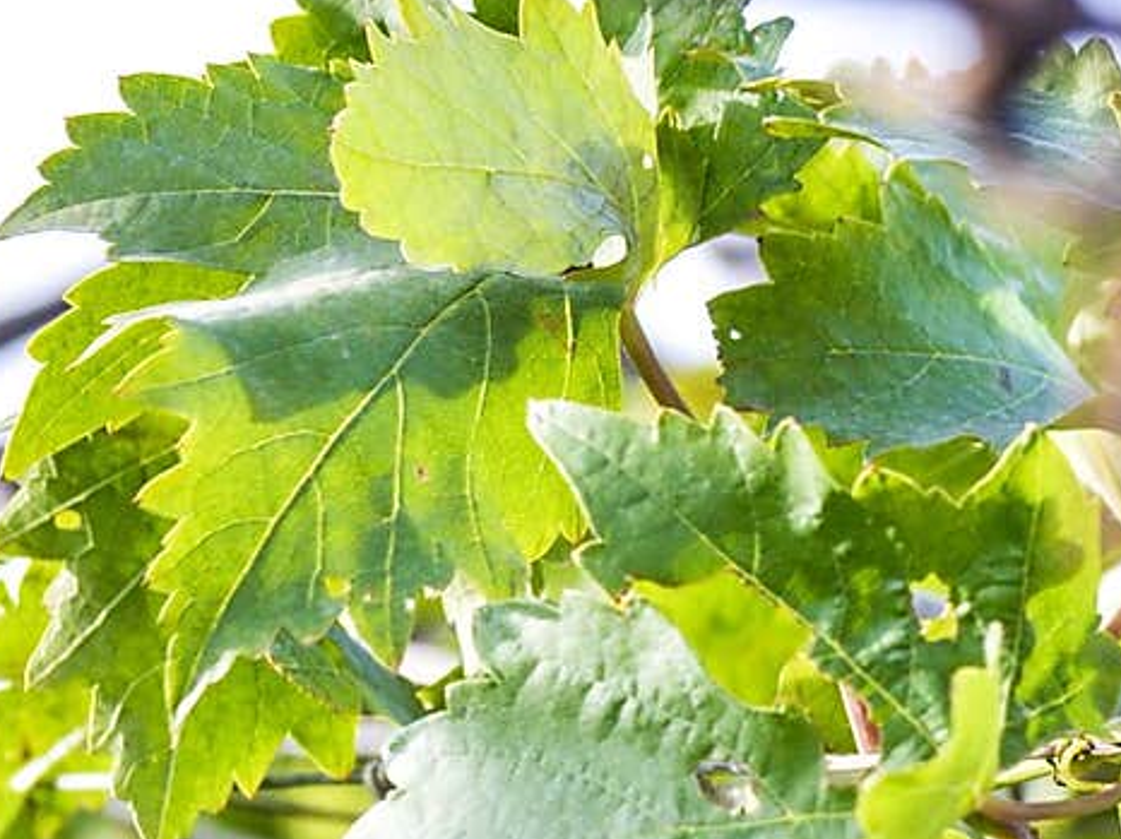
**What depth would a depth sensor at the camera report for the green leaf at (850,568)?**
821 millimeters

